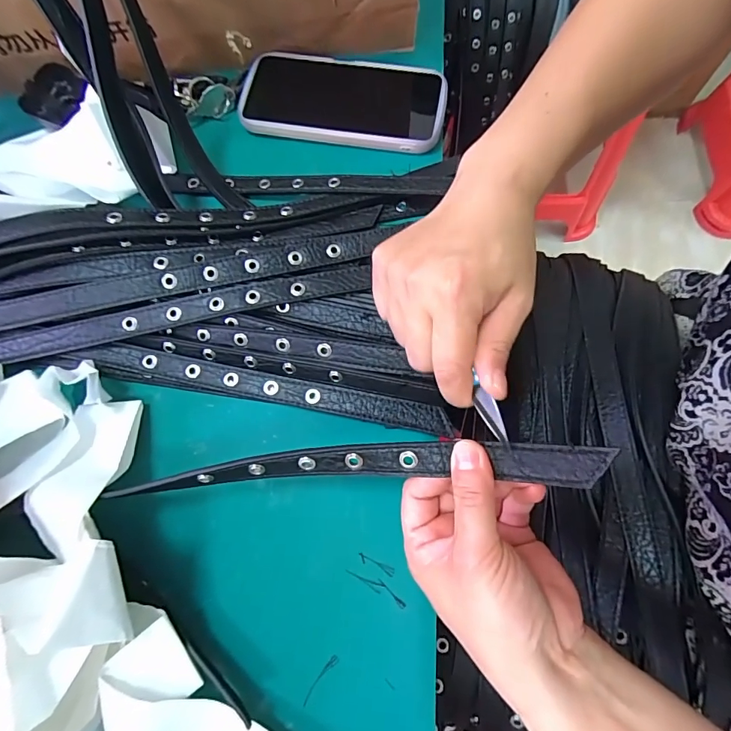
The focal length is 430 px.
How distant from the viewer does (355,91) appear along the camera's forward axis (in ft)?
1.410

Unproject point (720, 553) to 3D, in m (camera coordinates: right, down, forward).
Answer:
(0.197, 0.104, 0.238)

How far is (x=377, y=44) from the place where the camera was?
0.386m

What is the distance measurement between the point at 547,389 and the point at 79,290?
1.156ft

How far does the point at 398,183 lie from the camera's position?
331 millimetres

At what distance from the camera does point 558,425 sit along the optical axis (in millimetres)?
327

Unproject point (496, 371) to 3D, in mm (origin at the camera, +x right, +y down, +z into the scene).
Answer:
(65, 3, 212)

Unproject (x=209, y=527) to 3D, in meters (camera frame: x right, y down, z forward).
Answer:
(-0.102, 0.106, 0.279)

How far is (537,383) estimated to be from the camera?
36.3 cm

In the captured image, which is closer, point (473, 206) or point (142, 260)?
point (473, 206)

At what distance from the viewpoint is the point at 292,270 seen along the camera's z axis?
1.011 ft

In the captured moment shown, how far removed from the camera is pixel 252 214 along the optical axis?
323mm

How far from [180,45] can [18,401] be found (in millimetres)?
321

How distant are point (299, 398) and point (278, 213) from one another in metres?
0.143

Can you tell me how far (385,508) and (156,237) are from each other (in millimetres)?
244

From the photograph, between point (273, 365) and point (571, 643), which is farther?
point (273, 365)

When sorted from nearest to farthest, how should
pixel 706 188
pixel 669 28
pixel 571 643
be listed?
pixel 571 643, pixel 669 28, pixel 706 188

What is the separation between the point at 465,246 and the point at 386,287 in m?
0.049

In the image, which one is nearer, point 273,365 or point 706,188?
point 273,365

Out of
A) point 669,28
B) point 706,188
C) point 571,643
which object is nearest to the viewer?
point 571,643

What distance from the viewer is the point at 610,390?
0.319m

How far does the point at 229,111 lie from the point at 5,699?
0.428 m

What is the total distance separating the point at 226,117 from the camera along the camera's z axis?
1.268 feet
